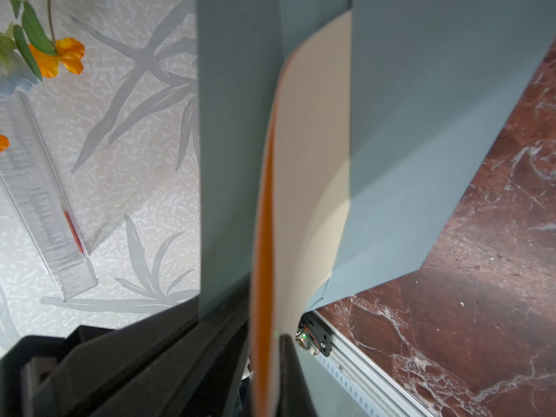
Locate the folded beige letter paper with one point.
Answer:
[310, 152]

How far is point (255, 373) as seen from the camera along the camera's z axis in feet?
0.24

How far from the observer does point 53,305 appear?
1.684 feet

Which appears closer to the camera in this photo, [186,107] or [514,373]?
[514,373]

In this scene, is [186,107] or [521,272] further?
[186,107]

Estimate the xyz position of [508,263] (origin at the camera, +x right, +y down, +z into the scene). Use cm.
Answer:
(20.1, 4.5, 20.6)

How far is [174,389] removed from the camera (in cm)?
7.5

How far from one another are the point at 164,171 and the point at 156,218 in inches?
4.55

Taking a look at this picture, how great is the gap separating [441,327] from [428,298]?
0.03 m

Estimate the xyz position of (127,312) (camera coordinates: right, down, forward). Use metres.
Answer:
(-0.405, 0.262, 0.623)

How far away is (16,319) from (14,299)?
0.159 ft

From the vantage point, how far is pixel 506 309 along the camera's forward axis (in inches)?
8.51

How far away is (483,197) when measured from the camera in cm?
20.6

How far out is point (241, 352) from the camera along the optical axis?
0.11 m

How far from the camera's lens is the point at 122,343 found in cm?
8.6

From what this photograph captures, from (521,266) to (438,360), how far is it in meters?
0.15

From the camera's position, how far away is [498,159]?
19.1cm

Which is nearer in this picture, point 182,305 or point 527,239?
point 182,305
